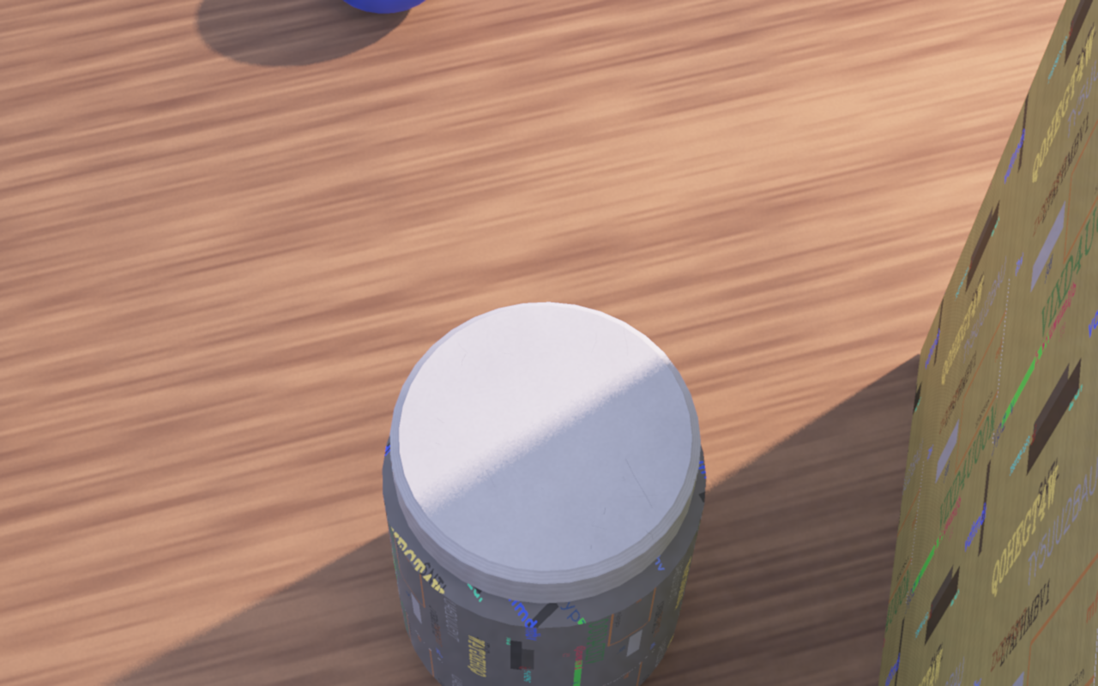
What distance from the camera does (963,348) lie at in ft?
1.34

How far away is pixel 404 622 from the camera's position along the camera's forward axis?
44.6cm

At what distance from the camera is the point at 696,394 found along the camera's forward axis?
48.4 centimetres

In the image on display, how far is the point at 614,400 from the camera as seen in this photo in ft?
1.24

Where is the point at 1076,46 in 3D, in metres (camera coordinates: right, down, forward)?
(0.098, -0.055, 0.338)

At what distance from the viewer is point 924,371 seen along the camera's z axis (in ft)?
1.55

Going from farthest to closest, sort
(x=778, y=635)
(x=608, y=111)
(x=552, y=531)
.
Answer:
(x=608, y=111) → (x=778, y=635) → (x=552, y=531)

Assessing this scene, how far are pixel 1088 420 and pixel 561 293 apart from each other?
0.24 m

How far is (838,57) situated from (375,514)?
0.642ft

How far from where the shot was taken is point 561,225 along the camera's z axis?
508 mm

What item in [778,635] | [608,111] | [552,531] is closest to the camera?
[552,531]

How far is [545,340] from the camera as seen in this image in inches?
15.09

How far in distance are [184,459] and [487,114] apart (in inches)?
5.28

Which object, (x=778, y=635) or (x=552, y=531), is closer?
(x=552, y=531)

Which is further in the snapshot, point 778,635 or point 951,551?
point 778,635

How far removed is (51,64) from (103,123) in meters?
0.03

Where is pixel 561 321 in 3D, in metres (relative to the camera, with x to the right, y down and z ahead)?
(0.003, -0.004, 0.386)

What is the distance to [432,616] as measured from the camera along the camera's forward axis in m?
0.40

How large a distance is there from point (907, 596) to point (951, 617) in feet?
0.22

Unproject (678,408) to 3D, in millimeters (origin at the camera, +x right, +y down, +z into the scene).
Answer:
(27, 14, 376)

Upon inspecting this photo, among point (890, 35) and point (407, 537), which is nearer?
point (407, 537)

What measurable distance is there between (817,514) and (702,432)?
3.7cm

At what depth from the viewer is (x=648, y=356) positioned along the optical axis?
0.38m
